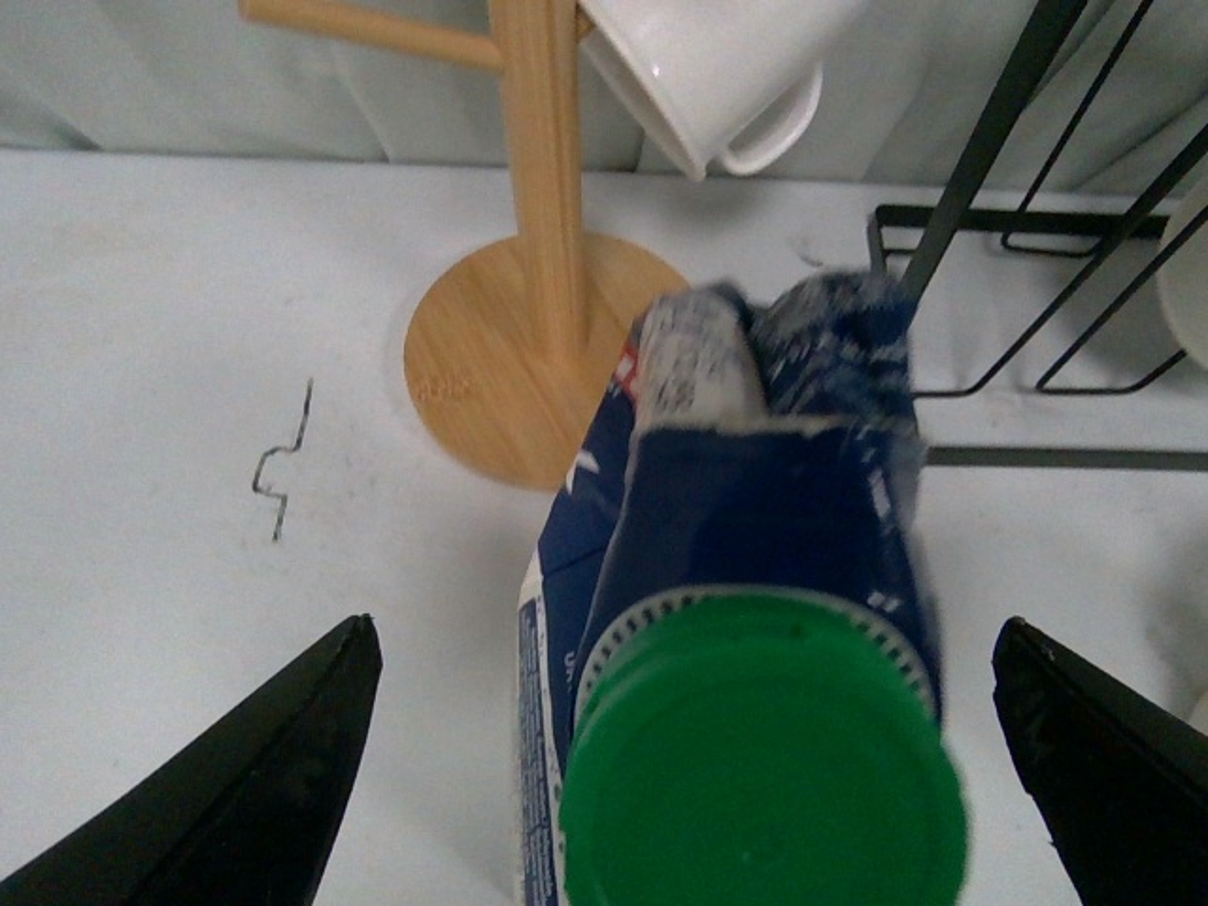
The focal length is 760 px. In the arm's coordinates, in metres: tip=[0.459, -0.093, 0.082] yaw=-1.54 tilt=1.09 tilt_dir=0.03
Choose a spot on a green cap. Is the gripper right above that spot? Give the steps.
Green cap: pixel (765, 765)
Spot straight below the gripper: (670, 623)
Error right in the image ≈ 0.001 m
Error up in the image ≈ -0.026 m
Image right, in the arm's axes = (cos(yaw), sin(yaw)) = (cos(-1.54), sin(-1.54)) = (0.031, -1.000)
Image up, in the arm's axes = (-sin(yaw), cos(yaw)) = (1.000, 0.031)
Move = error right × image right + error up × image up = 0.001 × (0.031, -1.000) + (-0.026) × (1.000, 0.031) = (-0.026, -0.002) m
New position = tip + move = (0.459, -0.093) + (-0.026, -0.002) = (0.433, -0.095) m
Distance to move = √((-0.026)² + (-0.002)²) = 0.026 m
Lined up (within 0.02 m)? 0.026 ≥ 0.02, so no
